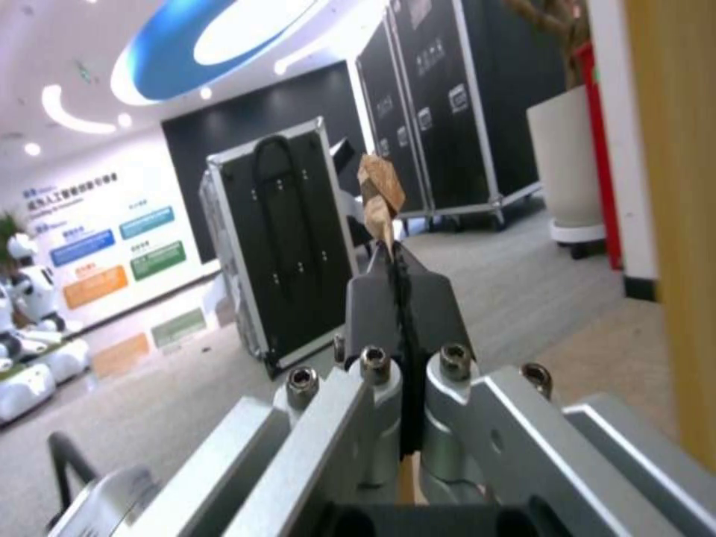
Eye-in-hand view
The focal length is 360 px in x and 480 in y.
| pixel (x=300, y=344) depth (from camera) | 4.8 feet |
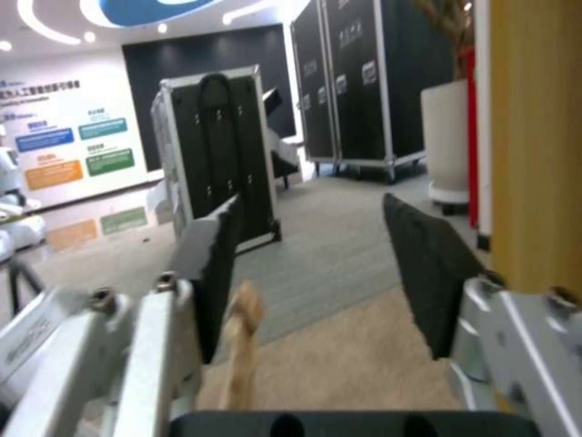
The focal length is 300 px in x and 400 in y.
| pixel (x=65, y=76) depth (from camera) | 15.1 feet |
